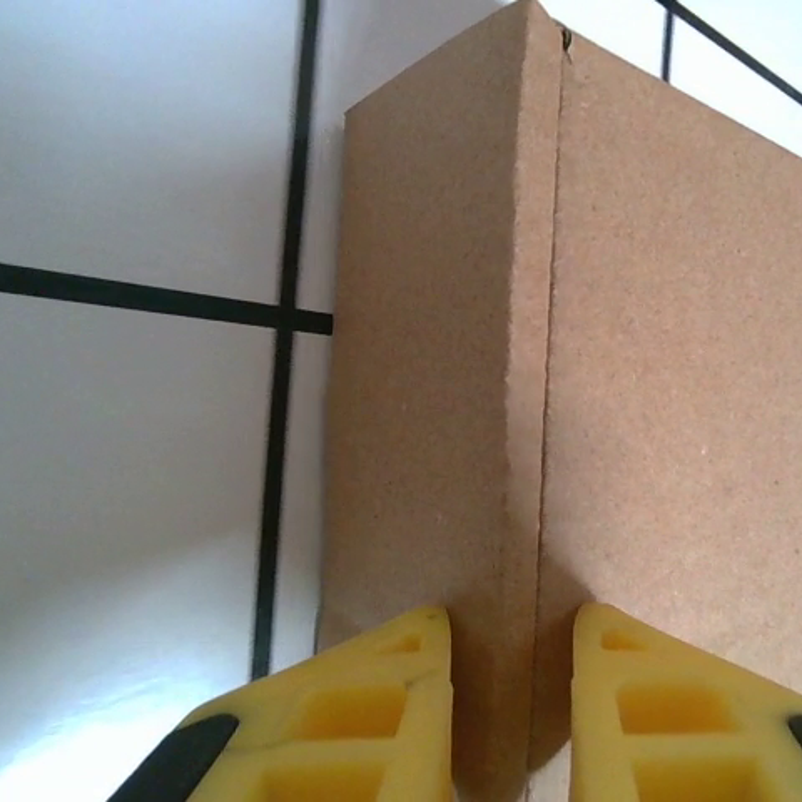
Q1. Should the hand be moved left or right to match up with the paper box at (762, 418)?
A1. right

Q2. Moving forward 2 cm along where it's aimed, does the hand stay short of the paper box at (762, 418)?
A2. yes

